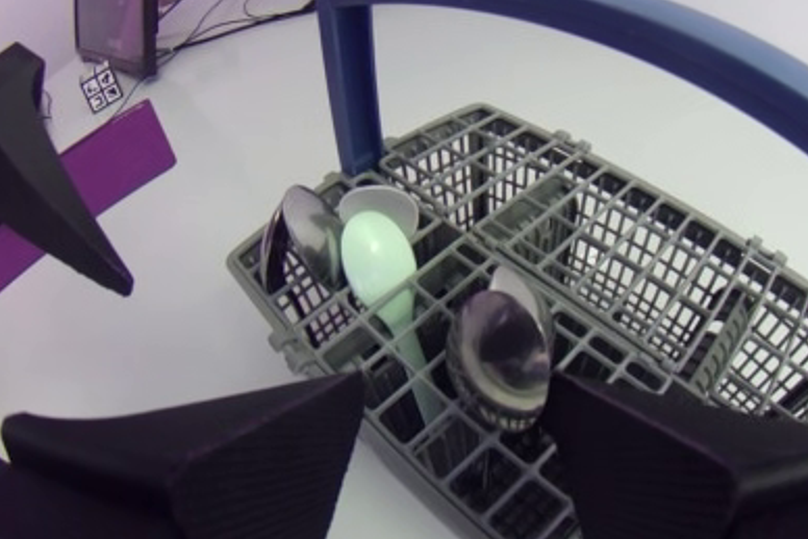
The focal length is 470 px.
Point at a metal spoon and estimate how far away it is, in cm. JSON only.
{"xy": [311, 219], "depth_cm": 14.7}
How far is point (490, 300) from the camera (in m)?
0.128
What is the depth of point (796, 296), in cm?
14.8
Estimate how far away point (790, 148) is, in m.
0.408
